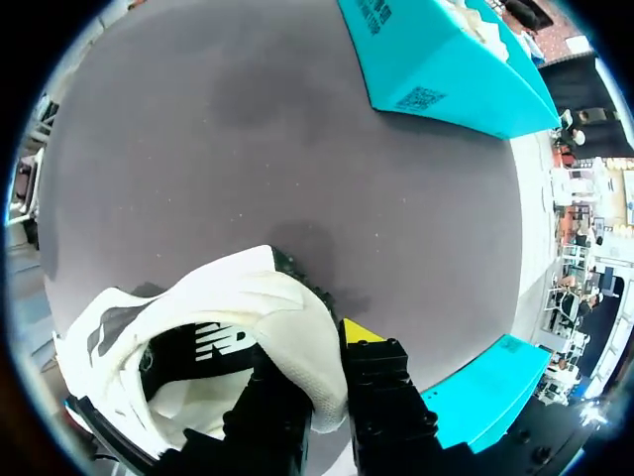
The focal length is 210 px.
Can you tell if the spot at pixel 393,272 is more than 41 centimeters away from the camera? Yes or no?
No.
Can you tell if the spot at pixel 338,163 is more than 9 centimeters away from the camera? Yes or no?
Yes.
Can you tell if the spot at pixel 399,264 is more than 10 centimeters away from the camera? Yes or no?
Yes.
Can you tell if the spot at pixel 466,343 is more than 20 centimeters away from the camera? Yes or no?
Yes.
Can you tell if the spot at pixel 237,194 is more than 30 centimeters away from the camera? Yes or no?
No.
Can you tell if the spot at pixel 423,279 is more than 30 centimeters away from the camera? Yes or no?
No.
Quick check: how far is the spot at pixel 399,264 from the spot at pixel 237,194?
Approx. 17.9 centimeters.
